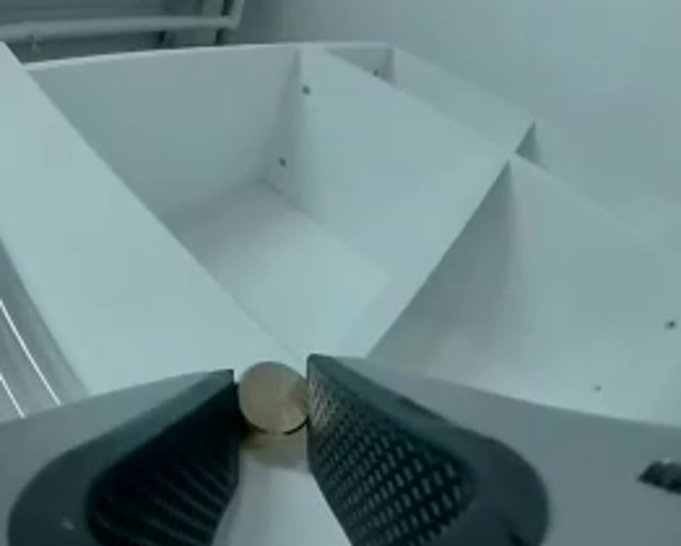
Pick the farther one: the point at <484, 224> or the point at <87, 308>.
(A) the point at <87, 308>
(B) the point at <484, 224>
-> B
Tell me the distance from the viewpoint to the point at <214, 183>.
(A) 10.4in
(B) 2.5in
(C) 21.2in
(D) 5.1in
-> C
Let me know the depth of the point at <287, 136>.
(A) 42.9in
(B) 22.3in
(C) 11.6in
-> B
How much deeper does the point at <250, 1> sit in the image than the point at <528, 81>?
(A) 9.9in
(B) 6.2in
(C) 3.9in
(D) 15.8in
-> A
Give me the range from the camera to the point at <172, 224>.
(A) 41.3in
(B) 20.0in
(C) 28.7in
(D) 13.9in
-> B
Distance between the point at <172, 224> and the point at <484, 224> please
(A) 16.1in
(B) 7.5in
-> A
